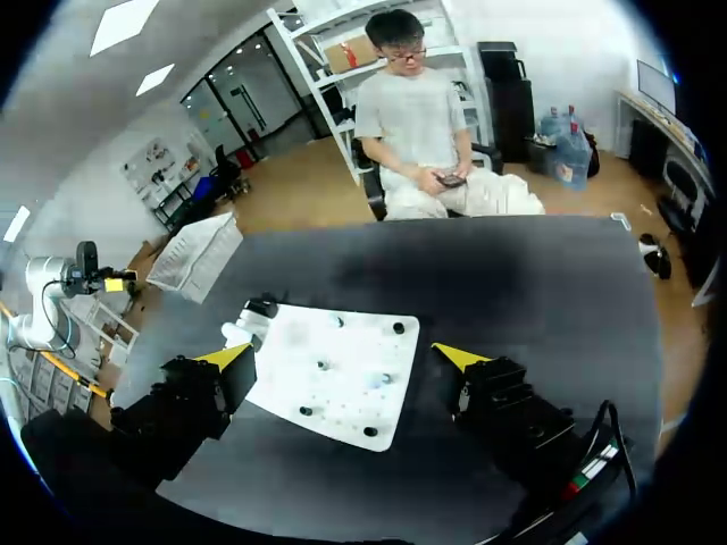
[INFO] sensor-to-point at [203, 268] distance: 0.487 m.
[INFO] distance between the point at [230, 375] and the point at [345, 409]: 0.199 m.
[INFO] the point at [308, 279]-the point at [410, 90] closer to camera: The point at [308, 279].
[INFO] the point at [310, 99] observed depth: 3.099 m.
